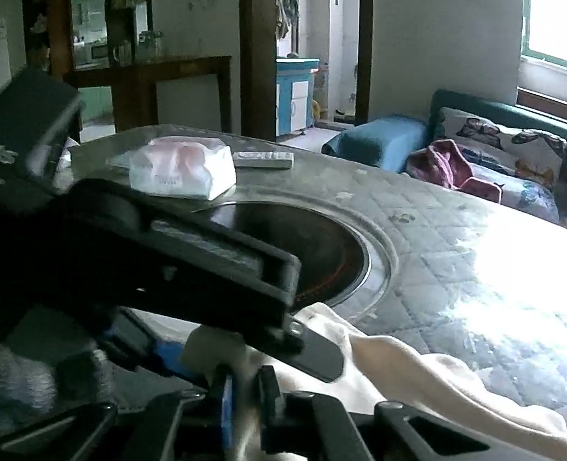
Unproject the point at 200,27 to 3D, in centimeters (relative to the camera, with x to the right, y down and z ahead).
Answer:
(-48.3, -127.5, 227.4)

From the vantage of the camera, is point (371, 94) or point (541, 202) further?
point (371, 94)

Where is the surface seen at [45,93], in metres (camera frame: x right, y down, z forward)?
(-0.093, -0.058, 0.137)

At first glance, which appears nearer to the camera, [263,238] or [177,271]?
[177,271]

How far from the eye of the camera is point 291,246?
0.414m

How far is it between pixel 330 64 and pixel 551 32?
2242 millimetres

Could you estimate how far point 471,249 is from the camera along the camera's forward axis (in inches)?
16.58

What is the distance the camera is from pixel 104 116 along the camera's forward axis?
3.398 metres

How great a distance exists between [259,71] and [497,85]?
132.4cm

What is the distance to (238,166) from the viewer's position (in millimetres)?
631

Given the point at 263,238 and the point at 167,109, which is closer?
the point at 263,238

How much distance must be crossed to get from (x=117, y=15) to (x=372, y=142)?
2466mm

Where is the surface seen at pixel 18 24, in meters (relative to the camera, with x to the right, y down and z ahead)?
(-2.630, -2.243, 3.153)

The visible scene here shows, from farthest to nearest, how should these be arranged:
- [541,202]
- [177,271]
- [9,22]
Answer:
[9,22] > [541,202] > [177,271]

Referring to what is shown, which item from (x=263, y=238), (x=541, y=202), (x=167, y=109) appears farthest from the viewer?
(x=167, y=109)

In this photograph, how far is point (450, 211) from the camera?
0.513 meters

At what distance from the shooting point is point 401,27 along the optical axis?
1761 mm

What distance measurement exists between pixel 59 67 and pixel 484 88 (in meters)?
3.435

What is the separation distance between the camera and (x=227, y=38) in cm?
222.3

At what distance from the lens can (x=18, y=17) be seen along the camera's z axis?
3128mm

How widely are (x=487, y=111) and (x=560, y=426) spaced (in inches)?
68.72

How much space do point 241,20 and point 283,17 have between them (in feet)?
4.445

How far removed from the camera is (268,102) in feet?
7.923
